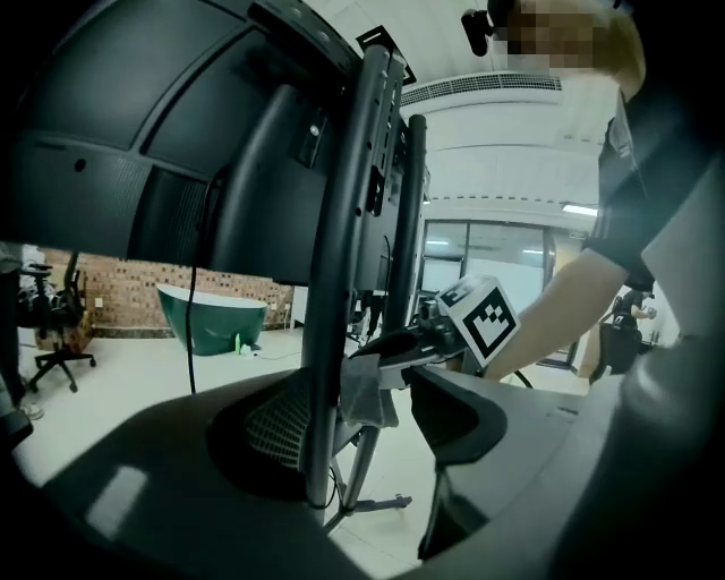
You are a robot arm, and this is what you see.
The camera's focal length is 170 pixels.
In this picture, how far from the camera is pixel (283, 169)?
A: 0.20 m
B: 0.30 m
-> A
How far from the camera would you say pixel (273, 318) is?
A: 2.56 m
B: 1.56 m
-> A
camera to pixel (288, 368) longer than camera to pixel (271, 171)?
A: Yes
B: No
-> A
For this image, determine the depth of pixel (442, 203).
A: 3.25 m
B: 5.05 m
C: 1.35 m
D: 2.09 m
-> A
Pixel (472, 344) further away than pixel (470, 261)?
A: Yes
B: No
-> B
